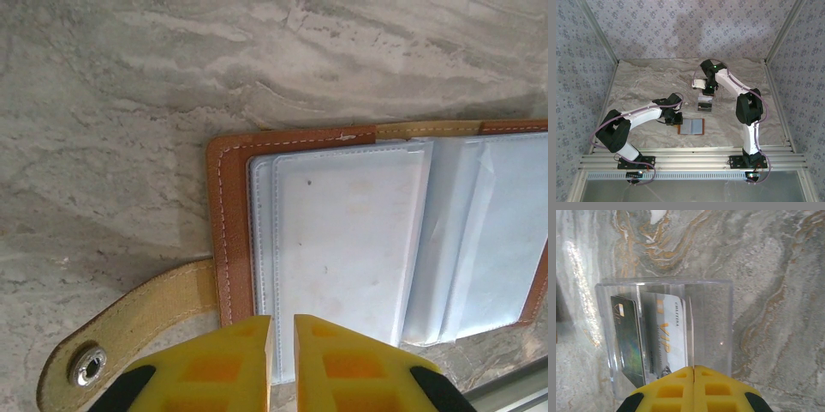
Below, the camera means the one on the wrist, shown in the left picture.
What left-right shift would put the TCP in line with the metal snap at x=90, y=365? -> Left 5.1 cm
